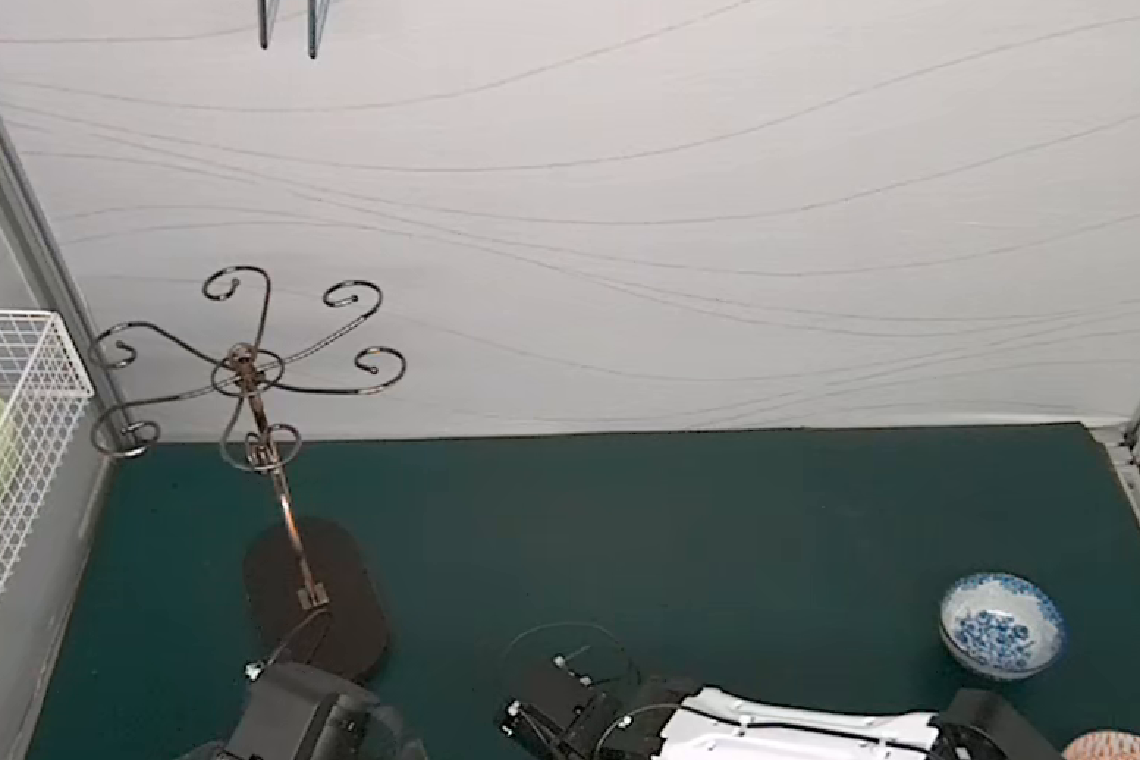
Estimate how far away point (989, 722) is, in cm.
55.2
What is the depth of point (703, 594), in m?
1.07
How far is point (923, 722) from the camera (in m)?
0.57
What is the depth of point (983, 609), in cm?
105.5
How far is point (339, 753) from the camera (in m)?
0.57
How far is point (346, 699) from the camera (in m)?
0.57
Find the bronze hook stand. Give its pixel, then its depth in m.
(317, 600), 1.072 m
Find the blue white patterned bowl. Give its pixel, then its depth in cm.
(1004, 627), 105.9 cm
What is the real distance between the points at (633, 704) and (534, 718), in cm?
7.9
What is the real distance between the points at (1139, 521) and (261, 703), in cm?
99.2
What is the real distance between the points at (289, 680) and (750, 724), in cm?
26.3
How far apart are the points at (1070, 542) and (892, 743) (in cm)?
69.1
